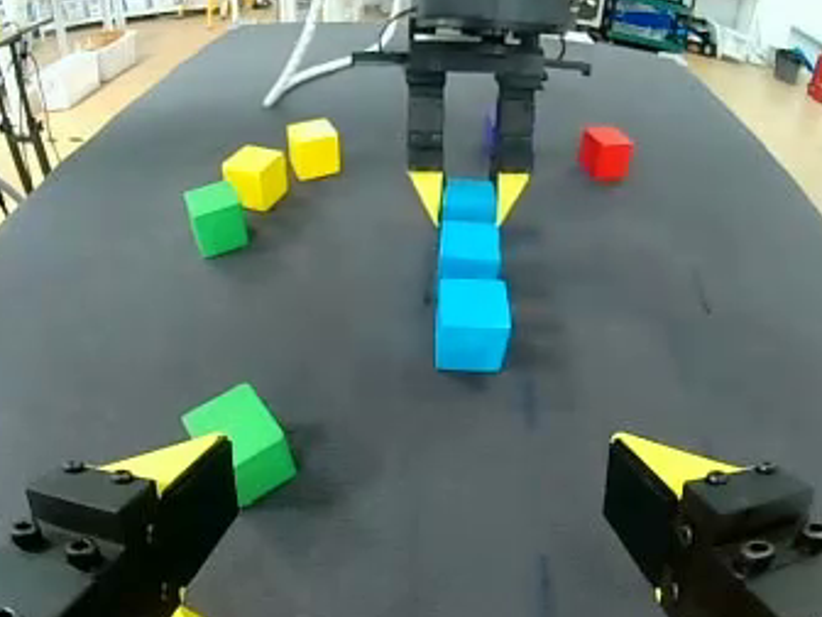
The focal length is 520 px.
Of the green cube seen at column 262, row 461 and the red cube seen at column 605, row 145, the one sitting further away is the red cube.
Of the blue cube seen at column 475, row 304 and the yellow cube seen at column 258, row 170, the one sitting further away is the yellow cube.
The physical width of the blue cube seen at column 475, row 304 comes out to 0.031 m.
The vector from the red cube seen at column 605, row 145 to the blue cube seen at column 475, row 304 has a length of 0.204 m.
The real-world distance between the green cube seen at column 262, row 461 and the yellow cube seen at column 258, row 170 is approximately 0.194 m.
